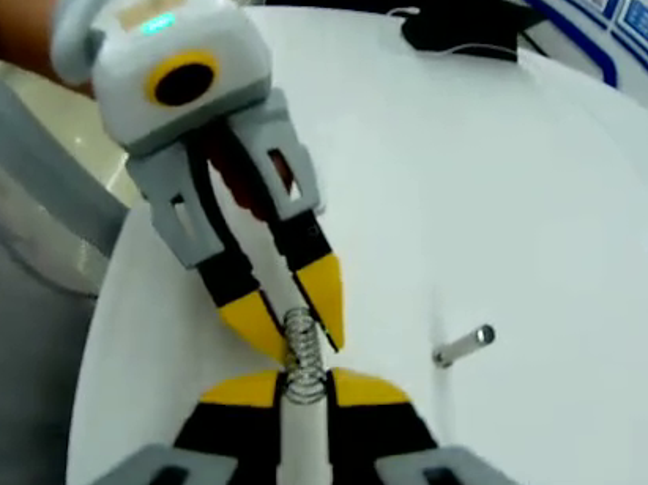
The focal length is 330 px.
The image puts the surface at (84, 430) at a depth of 152 mm.
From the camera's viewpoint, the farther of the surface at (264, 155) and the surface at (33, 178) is the surface at (33, 178).
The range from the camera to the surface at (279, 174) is 150 mm.
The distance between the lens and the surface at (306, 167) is 148 mm.
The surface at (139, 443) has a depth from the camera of 157 mm.
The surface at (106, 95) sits 78 mm from the camera.
